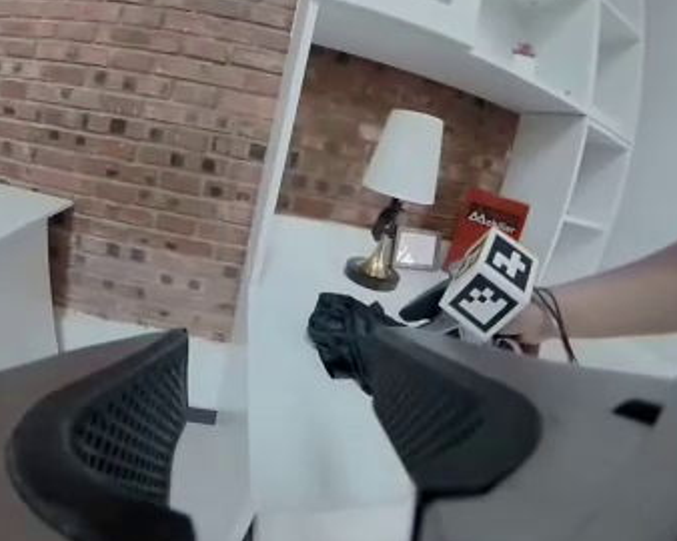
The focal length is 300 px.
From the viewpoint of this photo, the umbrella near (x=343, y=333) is 42cm away.
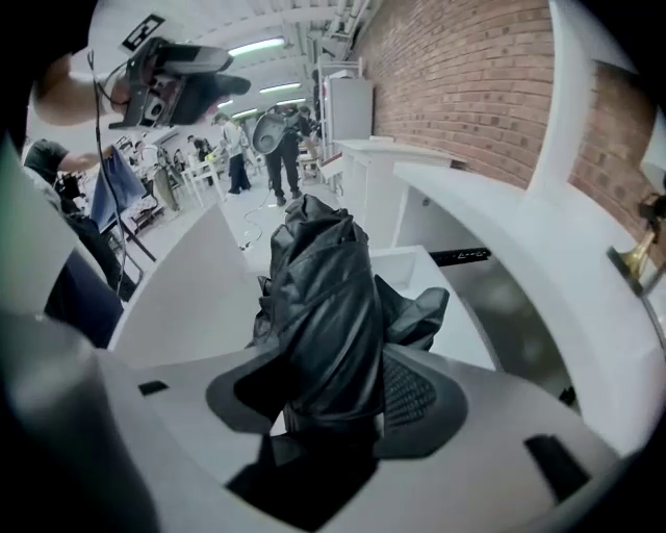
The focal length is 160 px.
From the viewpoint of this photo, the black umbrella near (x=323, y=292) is 9cm away.
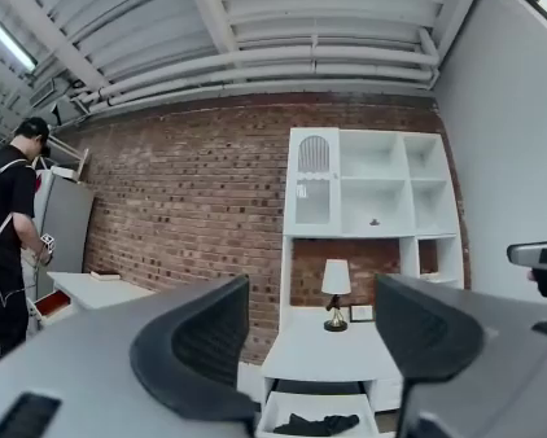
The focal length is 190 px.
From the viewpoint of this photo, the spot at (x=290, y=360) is 71cm away.
